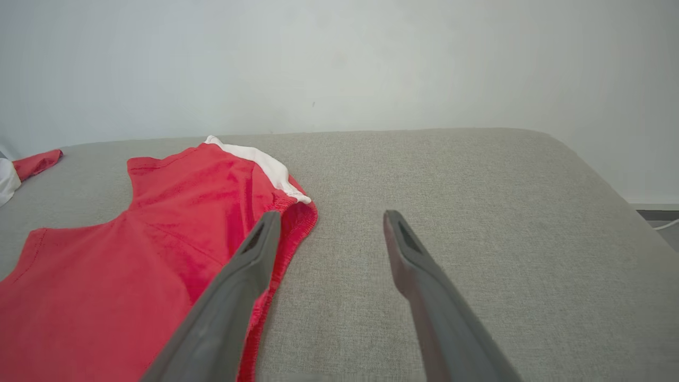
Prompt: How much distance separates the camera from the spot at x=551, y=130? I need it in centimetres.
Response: 53.9

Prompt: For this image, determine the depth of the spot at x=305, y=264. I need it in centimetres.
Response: 23.2

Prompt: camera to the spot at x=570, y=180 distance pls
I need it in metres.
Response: 0.309

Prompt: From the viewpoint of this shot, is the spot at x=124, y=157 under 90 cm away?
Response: Yes.

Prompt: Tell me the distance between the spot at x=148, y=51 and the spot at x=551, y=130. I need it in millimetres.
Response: 885

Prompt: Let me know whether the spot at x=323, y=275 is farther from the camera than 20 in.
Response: No.

